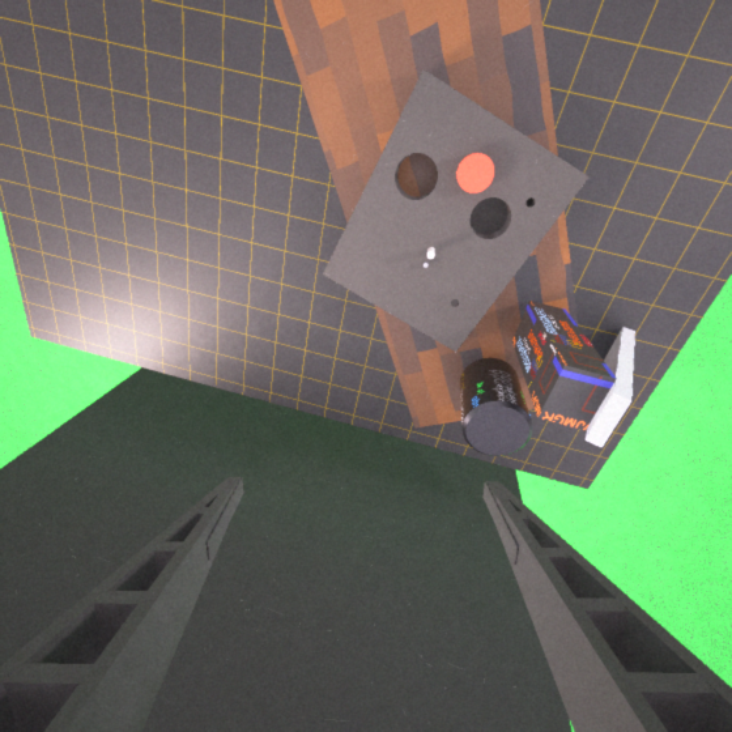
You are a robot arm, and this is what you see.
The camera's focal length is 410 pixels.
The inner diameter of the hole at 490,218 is 4.1 cm.
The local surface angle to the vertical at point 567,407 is 90 deg.
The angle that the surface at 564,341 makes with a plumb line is 0 deg.
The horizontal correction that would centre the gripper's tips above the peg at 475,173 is 9.0 cm.
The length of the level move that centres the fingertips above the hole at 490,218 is 7.6 cm.
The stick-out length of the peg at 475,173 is 1.2 cm.
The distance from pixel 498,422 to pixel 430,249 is 19.9 cm.
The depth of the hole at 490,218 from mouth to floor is 2.8 cm.
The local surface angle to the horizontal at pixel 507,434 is 0 deg.
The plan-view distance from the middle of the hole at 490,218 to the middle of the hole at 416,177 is 8.7 cm.
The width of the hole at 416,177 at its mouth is 4.3 cm.
